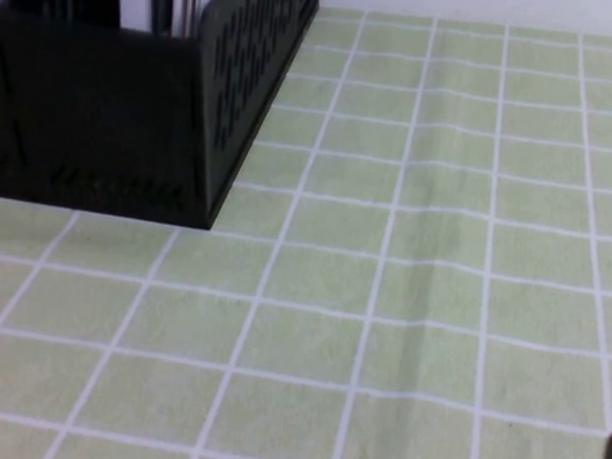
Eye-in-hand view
Depth reading at the spot at [348, 72]?
51.5 cm
What's the distance to the spot at [593, 271] from the camera position?
37.3 cm
Please report the distance between the lens and the spot at [461, 148].
45.1 cm
From where this photo was taken, how far away is the spot at [58, 181]?
38.3 cm
